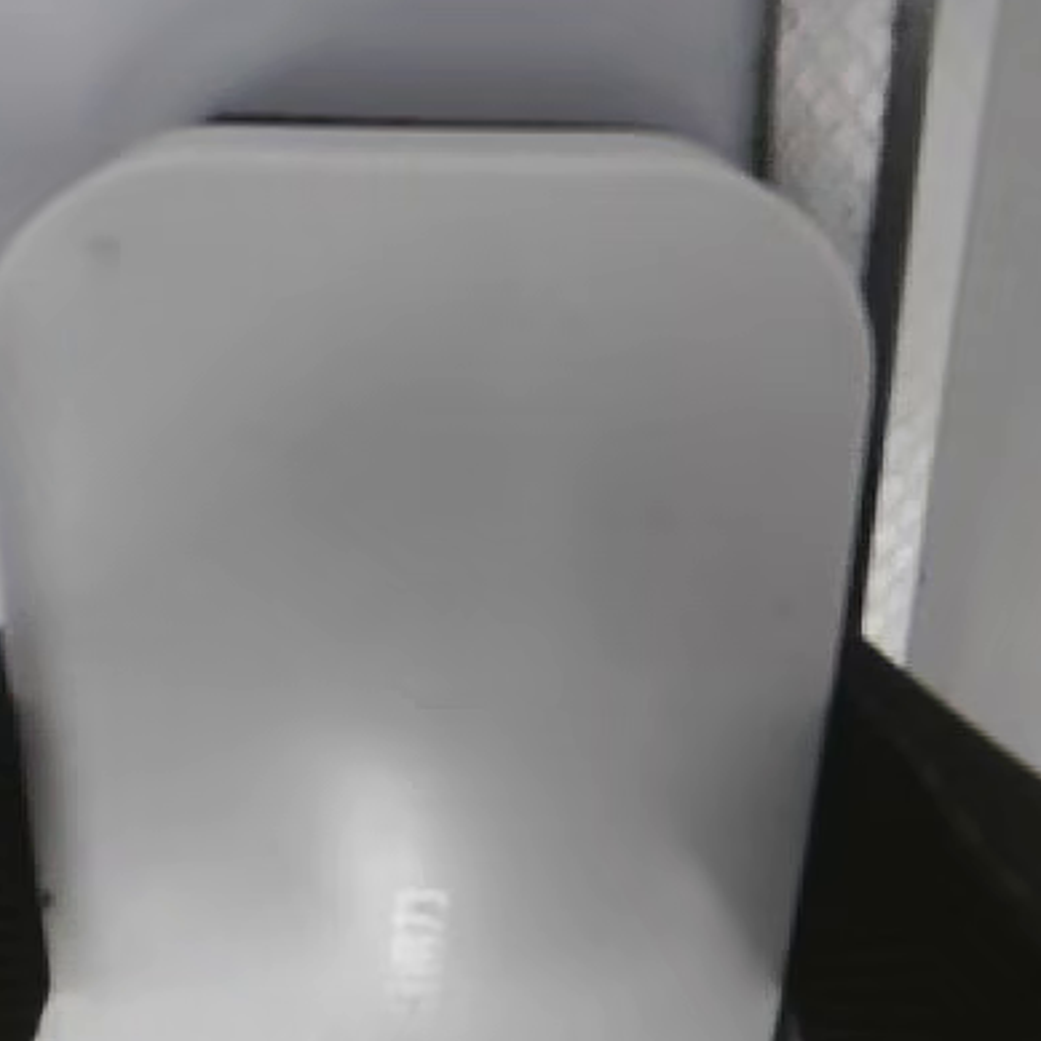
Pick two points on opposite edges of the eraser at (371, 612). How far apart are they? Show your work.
Actual span: about 6.0 cm
Endpoints: (6, 612), (844, 612)
Span in pixels = 844 - 6 = 838 px
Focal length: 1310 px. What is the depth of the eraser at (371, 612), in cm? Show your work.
Distance from the camera = focal length * actual span / span in pixels = 1310 * 6.0 / 838 = 9.4 cm
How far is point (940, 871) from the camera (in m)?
0.079
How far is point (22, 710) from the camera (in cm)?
9.8
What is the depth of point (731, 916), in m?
0.103
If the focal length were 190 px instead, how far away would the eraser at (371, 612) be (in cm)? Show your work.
Distance from the camera = focal length * actual span / span in pixels = 190 * 6.0 / 838 = 1.4 cm
